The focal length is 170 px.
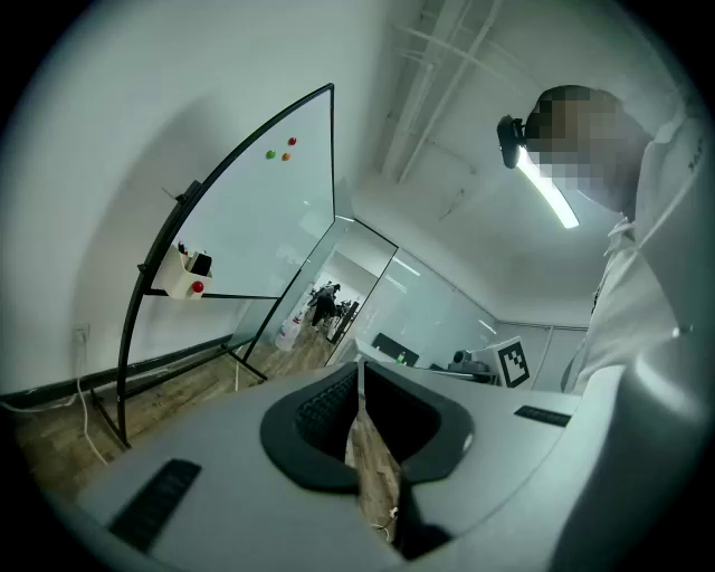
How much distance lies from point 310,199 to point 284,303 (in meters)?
1.576

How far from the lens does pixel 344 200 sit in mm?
2159

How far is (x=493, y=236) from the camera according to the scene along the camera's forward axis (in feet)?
7.785

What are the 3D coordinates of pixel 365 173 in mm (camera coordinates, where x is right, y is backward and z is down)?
(129, -2556, -1825)

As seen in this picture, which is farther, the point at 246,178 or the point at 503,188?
the point at 503,188

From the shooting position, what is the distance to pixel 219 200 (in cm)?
37.9

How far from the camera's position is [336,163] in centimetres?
154.8

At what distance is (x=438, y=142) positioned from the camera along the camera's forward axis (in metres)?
1.724

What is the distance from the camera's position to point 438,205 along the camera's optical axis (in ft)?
8.352

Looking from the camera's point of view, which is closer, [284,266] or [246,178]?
[246,178]

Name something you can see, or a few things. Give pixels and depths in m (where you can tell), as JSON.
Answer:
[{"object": "whiteboard", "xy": [258, 212], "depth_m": 0.575}, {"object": "dark eraser", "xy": [201, 263], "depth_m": 0.360}, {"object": "box", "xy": [182, 273]}]

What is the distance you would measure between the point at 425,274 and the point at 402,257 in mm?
437

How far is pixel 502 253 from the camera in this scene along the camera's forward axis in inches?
97.66

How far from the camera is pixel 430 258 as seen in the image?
2563 mm

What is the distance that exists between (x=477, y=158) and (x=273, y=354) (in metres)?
3.631

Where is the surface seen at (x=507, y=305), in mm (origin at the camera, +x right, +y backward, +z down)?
(2840, -2582, 447)

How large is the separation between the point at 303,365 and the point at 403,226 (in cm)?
257.9

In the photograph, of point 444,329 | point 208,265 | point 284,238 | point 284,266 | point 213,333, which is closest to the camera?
point 208,265
